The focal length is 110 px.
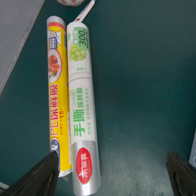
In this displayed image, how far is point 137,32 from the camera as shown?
0.26 meters

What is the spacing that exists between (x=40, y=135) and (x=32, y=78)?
0.12 meters

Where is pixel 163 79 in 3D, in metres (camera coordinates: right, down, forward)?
(0.149, -0.039, 0.232)

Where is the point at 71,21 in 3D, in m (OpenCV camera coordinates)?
(-0.066, -0.184, 0.297)

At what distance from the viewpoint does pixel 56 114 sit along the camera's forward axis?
0.22 meters

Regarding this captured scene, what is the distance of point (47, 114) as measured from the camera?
26.7 cm

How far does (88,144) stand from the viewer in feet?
0.64

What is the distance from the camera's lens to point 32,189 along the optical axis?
7.4 cm

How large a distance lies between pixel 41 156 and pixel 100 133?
130mm

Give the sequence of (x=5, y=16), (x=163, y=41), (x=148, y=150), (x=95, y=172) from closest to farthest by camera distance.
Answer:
1. (x=95, y=172)
2. (x=148, y=150)
3. (x=163, y=41)
4. (x=5, y=16)

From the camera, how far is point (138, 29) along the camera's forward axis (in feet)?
0.86

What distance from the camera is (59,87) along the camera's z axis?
0.756ft

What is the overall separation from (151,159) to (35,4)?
45.7 centimetres

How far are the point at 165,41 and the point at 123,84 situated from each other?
14.1cm

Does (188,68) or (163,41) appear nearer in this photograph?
(188,68)

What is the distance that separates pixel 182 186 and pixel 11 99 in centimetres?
33.9

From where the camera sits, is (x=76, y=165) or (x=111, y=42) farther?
(x=111, y=42)

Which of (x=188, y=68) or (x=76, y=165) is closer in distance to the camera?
(x=76, y=165)

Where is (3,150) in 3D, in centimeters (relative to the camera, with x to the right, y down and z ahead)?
(-19.6, 10.3, 27.2)

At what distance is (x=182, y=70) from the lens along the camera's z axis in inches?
8.95

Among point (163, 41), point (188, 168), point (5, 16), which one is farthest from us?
point (5, 16)

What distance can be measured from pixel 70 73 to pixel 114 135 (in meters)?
0.15

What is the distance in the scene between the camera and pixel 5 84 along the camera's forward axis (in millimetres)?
300
